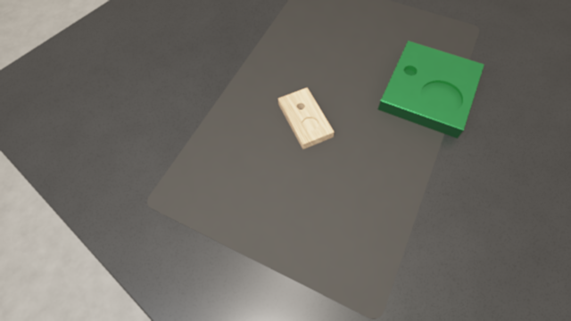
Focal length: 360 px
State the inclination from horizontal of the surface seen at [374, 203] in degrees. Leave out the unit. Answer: 0
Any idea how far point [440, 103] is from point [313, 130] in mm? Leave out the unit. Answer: 165
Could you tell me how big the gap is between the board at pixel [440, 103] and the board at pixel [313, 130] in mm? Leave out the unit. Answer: 72
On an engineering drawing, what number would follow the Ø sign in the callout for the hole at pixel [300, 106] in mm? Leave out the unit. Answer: 11
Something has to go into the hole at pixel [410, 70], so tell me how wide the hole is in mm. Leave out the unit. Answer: 17
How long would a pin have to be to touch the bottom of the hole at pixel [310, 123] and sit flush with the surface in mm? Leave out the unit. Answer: 4
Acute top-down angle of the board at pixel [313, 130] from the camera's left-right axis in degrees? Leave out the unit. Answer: 66
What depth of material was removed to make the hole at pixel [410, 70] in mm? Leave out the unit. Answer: 8
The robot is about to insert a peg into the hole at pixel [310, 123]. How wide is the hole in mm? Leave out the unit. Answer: 21
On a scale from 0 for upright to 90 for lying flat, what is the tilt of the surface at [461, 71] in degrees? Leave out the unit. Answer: 90
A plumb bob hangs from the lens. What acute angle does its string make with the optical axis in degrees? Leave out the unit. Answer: 28
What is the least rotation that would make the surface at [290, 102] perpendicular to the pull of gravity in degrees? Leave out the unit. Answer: 0
